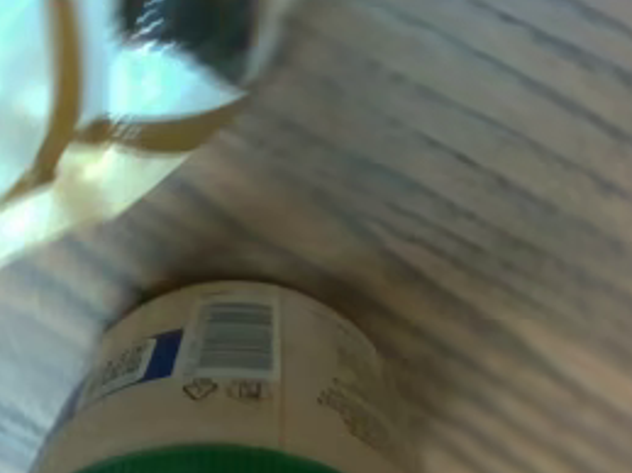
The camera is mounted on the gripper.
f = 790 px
**70 mm: is the spot at (455,381) farther than that from the camera? True or false?**
true

**Quick one: the spot at (455,459) nearer the lens than the spot at (581,13)? True or false?**
false

**Which of the two, the spot at (174,108) or the spot at (167,220), is further from the camera?**
the spot at (167,220)

